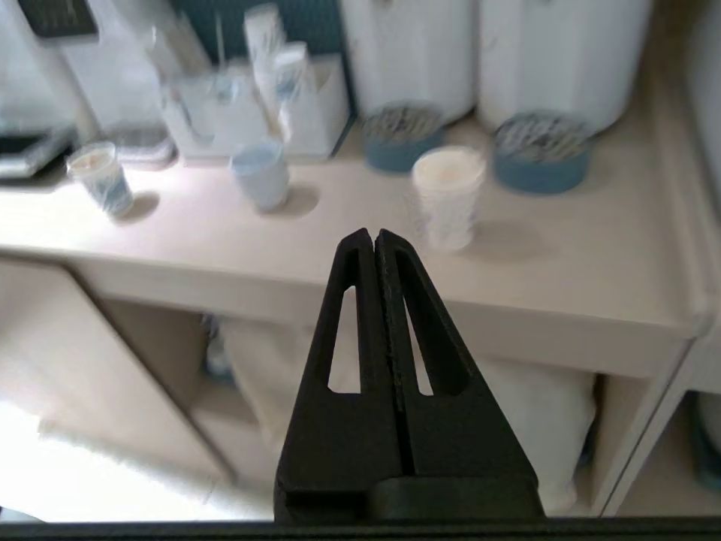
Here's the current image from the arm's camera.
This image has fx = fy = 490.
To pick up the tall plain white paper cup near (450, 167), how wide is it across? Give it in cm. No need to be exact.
6 cm
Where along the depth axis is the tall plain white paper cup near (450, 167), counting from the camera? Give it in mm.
545 mm
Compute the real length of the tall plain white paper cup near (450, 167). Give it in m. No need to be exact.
0.12 m
